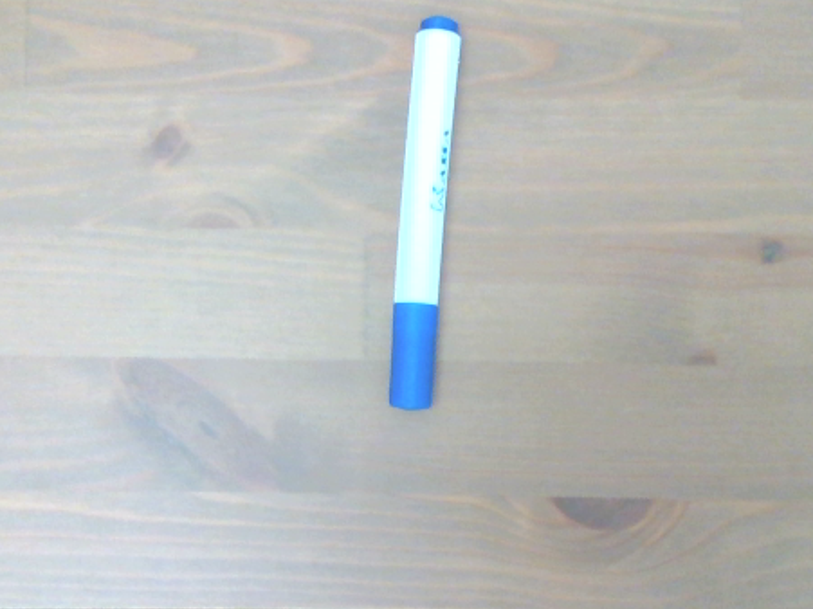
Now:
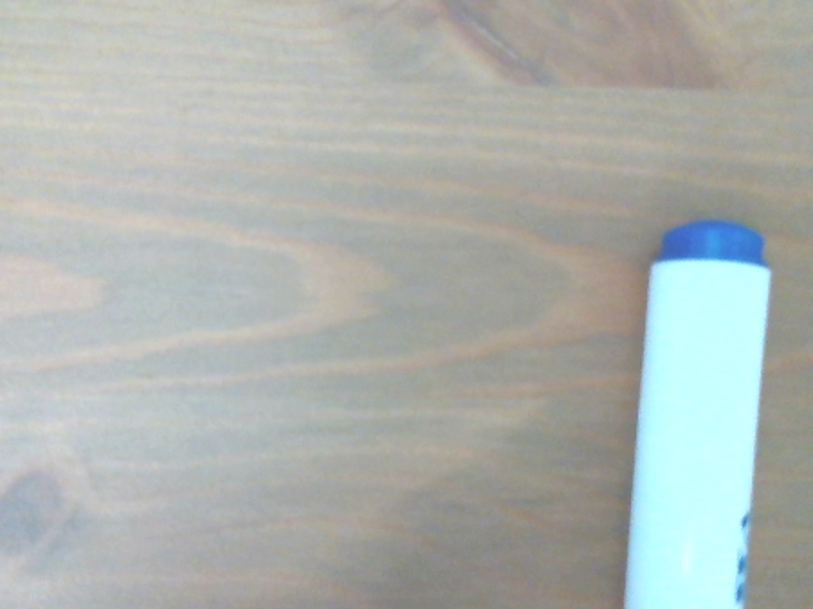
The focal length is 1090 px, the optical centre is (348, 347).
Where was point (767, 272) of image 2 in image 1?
[459, 37]
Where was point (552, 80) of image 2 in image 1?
out of view
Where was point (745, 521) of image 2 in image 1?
[446, 133]
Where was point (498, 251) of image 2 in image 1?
[357, 36]
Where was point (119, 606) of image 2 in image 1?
[204, 179]
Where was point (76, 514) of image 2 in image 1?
[187, 143]
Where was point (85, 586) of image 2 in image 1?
[191, 171]
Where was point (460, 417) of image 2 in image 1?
[341, 104]
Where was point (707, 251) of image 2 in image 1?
[434, 26]
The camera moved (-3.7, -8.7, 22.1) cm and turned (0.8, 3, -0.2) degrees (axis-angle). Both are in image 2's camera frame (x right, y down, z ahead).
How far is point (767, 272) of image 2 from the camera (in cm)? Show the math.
In image 1: (459, 37)
Lens distortion: small
With the camera's turn undone = (459, 37) rotated by (-0.8, -3, 0.2) degrees = (402, 55)
Parallax in x = 402 − 767 = -365 px
Pixels from centre = 402 − 348 = 54 px
Depth = (focal length × move right − pixels from centre × move ahead) ÷ parallax = (1090 × (-3.7) − 54 × 22.1) ÷ (-365) = (-4033 − 1193.4) ÷ (-365) = -5226.4 ÷ (-365) = 14.3 cm
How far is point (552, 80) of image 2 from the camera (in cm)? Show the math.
In image 1: out of view, so can't triangulate
Depth by eye ≈ 15.5 cm
